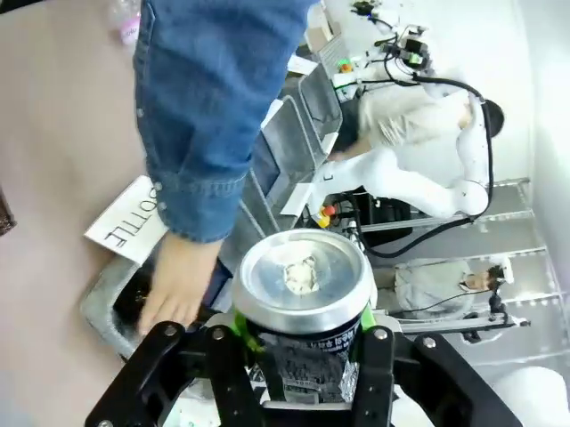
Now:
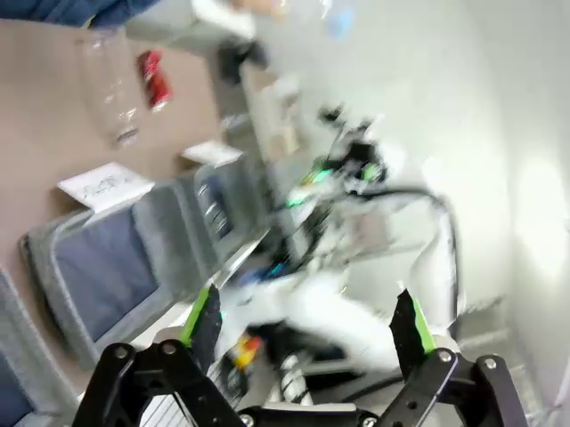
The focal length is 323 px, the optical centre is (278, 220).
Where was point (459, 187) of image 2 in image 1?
[490, 73]
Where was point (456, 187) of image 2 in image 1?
[487, 72]
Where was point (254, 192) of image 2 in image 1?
[330, 90]
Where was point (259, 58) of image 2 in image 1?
out of view
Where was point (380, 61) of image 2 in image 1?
out of view
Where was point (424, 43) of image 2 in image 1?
out of view
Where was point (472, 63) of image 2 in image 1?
out of view
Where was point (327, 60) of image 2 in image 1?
out of view
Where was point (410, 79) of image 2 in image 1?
out of view
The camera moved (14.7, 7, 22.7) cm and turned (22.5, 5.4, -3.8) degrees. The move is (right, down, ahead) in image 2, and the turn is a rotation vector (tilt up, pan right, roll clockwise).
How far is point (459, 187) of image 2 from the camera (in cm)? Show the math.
In image 1: (490, 73)
Lens distortion: too large to triangulate
Depth ≈ 226.8 cm
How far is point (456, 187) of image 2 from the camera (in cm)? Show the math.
In image 1: (487, 72)
Lens distortion: too large to triangulate
Depth ≈ 227.6 cm
